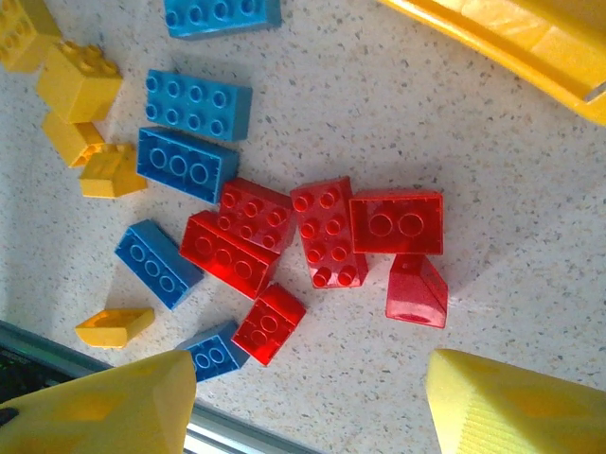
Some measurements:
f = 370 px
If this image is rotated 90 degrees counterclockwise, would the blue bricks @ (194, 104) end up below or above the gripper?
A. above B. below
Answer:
B
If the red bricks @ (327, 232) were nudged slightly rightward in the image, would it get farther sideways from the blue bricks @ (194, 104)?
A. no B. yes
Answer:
B
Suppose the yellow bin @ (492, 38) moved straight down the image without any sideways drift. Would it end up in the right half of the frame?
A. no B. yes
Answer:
B
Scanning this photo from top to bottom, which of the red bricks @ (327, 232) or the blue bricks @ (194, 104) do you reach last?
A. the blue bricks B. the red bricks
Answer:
B
